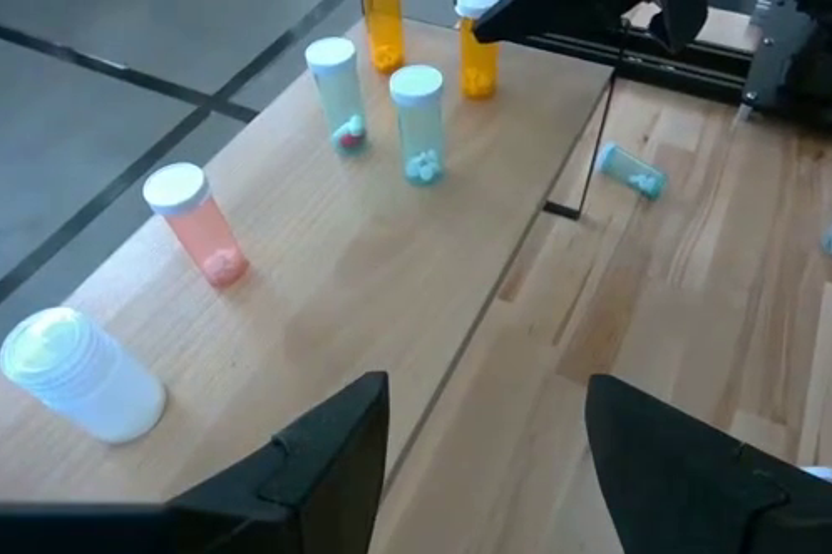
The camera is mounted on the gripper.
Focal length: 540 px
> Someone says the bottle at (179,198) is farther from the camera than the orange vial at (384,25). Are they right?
No
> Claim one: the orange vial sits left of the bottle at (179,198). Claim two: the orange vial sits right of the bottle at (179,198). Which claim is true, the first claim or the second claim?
The second claim
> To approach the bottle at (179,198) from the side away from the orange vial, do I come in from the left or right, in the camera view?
Left
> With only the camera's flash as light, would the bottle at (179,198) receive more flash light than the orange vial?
Yes
